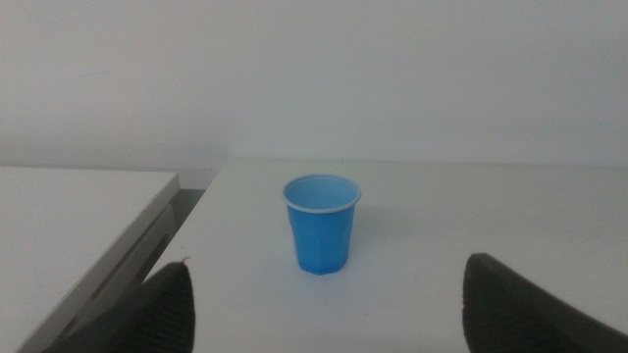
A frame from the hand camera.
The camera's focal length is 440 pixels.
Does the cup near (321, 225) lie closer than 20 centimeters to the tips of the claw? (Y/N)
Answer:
N
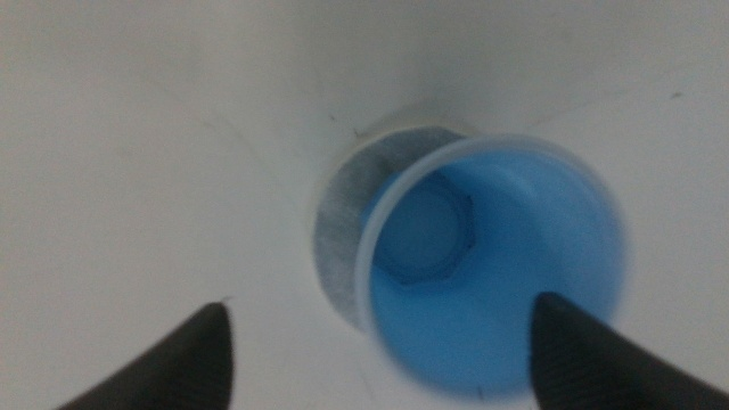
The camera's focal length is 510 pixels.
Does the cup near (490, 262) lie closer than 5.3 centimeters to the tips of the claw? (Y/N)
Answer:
N
